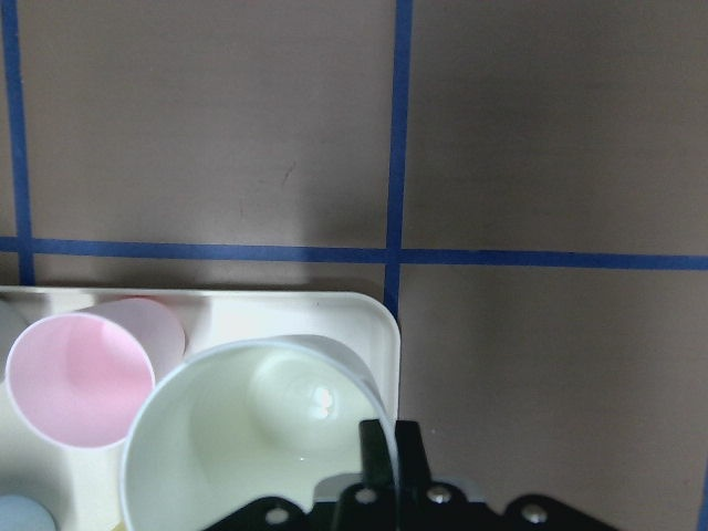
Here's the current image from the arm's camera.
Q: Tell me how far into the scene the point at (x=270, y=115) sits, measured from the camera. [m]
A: 0.322 metres or so.
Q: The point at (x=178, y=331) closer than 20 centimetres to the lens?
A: No.
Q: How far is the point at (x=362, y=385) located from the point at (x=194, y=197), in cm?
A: Looks like 22.3 centimetres.
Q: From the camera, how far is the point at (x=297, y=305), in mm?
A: Approximately 340 millimetres.
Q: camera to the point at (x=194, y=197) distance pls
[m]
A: It's 0.330 metres away.
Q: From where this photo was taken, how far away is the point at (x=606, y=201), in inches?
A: Approximately 13.2 inches.
